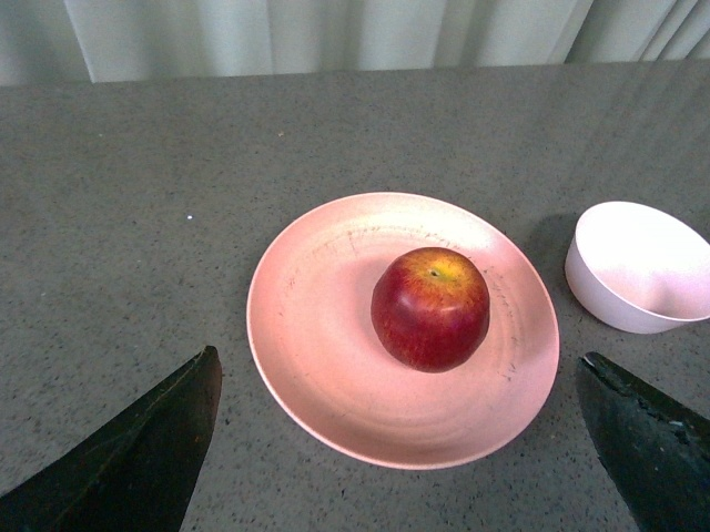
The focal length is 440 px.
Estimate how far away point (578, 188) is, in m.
0.46
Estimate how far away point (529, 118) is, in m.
0.54
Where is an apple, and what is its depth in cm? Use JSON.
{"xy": [432, 308], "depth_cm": 26.8}
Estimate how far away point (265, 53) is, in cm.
52.4
